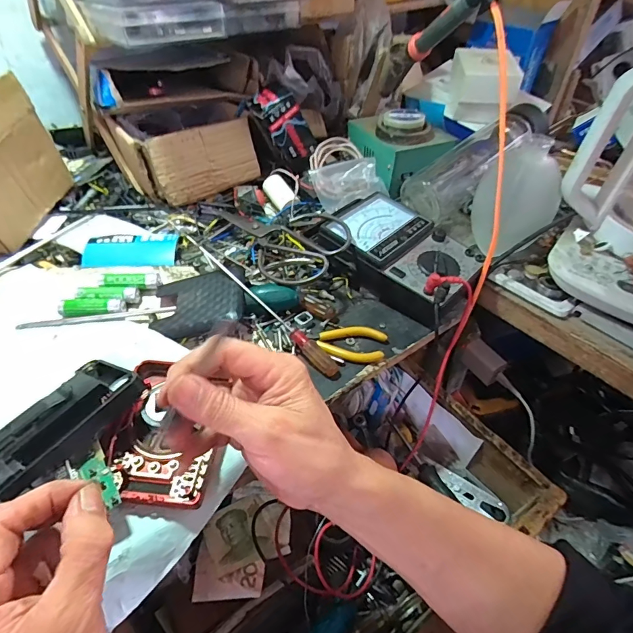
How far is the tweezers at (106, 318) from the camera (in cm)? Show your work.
Opposite edges: (15, 327), (174, 312)
Physical span across the line of sight ≈ 16.9 cm
Span in the image = √((174 − 15)² + (327 − 312)²) = 160 px
Focal length ≈ 410 px
Distance = focal length × physical span ÷ span in the image = 410 × 16.9 ÷ 160 = 43.3 cm
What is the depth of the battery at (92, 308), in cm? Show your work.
Opposite edges: (58, 310), (126, 303)
Physical span across the line of sight ≈ 7.2 cm
Span in the image = √((126 − 58)² + (310 − 303)²) = 68 px
Distance = focal length × physical span ÷ span in the image = 410 × 7.2 ÷ 68 = 43.4 cm
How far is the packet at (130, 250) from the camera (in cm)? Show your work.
Opposite edges: (82, 251), (176, 250)
Physical span across the line of sight ≈ 11.3 cm
Span in the image = √((176 − 82)² + (251 − 250)²) = 94 px
Distance = focal length × physical span ÷ span in the image = 410 × 11.3 ÷ 94 = 49.3 cm
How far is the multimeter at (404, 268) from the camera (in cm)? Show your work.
Opposite edges: (325, 223), (458, 318)
Physical span across the line of sight ≈ 18.6 cm
Span in the image = √((458 − 325)² + (318 − 223)²) = 163 px
Distance = focal length × physical span ÷ span in the image = 410 × 18.6 ÷ 163 = 46.8 cm
